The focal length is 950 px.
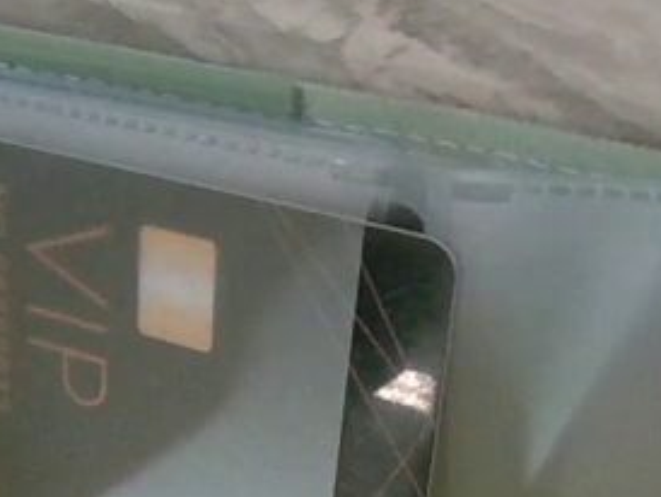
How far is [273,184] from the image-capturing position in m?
0.095

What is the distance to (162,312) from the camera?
10.4 centimetres

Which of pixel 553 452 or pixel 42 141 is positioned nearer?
pixel 553 452

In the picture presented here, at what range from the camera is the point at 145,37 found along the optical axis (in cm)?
10.2

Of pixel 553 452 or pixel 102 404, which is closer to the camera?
pixel 553 452

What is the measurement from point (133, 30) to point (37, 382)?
0.042m

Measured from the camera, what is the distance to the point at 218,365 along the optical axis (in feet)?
0.334

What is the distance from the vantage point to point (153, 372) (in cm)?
10.6

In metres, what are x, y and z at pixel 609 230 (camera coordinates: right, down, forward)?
(0.025, -0.002, 0.081)

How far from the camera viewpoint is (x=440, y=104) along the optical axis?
8.7 centimetres

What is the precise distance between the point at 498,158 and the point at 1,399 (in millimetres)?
68

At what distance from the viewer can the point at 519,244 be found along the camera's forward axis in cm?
8.5

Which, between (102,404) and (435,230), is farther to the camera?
(102,404)

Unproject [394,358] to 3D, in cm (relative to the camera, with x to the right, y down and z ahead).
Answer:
(0.6, 1.1, 9.2)

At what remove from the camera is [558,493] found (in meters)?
0.087

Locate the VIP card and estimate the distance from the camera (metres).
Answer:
(143, 411), 0.108 metres

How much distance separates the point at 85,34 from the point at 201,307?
0.032 metres

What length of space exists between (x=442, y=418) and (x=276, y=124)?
0.033 meters
